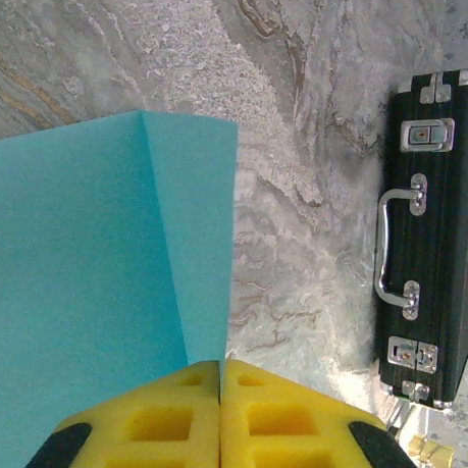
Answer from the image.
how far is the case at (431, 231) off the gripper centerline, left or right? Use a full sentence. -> The left/right displacement of the case at (431, 231) relative to the tool tip is 0.18 m right.
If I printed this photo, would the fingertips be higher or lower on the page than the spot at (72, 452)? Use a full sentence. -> The fingertips are higher in the photo.
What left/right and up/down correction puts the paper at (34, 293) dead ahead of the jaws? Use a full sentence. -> Centering the claw on the paper at (34, 293) means moving it 0.05 m left and 0.00 m up.
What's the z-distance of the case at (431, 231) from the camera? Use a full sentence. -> The range from the camera to the case at (431, 231) is 0.34 m.
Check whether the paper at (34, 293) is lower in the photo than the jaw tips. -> No.
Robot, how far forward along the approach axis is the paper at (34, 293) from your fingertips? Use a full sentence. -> To be level with the paper at (34, 293), the gripper must still advance 0.03 m.
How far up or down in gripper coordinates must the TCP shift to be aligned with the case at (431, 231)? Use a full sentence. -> The up/down move of the end effector in its own frame that lines it up with the case at (431, 231) is 0.07 m down.
